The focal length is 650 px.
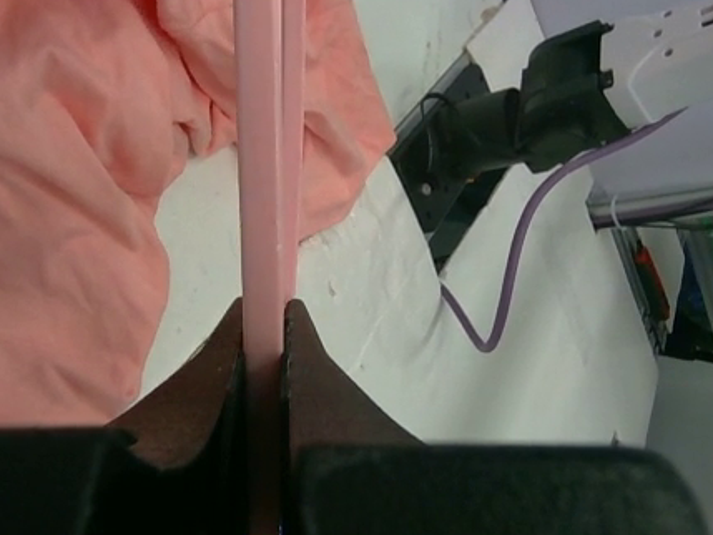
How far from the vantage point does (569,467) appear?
36 millimetres

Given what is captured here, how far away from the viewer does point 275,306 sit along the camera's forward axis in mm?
110

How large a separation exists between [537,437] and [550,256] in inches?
7.87

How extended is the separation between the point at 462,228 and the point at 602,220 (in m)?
0.35

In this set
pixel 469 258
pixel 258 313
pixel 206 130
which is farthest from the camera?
pixel 469 258

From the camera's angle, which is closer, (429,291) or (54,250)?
(54,250)

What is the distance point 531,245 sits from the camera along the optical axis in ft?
2.31

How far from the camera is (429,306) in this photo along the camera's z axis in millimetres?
528

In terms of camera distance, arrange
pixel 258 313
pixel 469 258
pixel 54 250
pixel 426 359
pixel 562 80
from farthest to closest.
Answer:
pixel 469 258 → pixel 426 359 → pixel 562 80 → pixel 54 250 → pixel 258 313

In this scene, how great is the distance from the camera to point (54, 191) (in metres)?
0.25

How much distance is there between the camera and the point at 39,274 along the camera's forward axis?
0.832 feet

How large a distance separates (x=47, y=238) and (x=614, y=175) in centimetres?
76.0

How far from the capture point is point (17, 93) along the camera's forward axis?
0.23 metres

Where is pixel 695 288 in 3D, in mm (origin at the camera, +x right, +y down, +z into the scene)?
(629, 37, 1262)

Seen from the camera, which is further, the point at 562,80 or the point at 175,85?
the point at 562,80

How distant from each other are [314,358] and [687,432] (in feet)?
3.93

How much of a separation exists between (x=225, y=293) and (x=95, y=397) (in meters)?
0.10

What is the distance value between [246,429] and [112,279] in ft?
0.67

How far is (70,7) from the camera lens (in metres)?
0.26

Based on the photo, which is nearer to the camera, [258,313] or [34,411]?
[258,313]

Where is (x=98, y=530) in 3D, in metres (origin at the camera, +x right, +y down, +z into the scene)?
(-0.014, 0.015, 0.035)

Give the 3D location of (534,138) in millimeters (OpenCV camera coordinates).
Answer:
(132, -97, 492)

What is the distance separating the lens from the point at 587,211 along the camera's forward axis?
0.86 m
